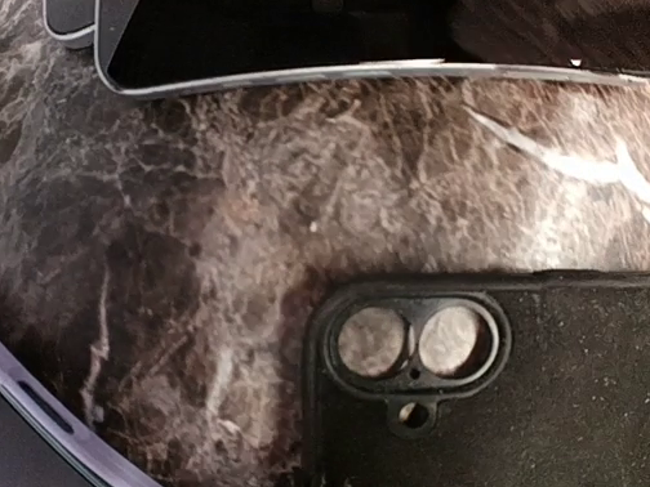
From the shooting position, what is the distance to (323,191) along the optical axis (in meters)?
0.099

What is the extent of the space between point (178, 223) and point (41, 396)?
0.187ft

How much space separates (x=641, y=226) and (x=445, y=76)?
66mm

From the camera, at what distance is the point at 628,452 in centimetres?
9.3

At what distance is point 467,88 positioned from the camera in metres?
0.100

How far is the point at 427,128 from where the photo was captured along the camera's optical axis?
0.100m

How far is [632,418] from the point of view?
3.66 inches

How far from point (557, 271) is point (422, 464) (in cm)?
5.6

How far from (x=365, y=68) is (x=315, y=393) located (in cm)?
7.2

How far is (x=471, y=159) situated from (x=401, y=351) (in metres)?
0.047

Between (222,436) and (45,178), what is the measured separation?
0.081 meters

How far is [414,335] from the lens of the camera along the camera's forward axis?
0.096m

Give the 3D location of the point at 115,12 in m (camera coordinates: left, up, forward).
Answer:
(0.049, 0.056, 0.088)

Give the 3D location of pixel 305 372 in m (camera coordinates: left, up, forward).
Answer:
(0.004, -0.029, 0.096)

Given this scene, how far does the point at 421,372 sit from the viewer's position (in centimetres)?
9.5

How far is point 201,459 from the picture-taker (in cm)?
9.7

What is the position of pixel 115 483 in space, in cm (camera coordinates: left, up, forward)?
(4.8, -5.6, 8.5)

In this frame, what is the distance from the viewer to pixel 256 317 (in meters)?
0.098
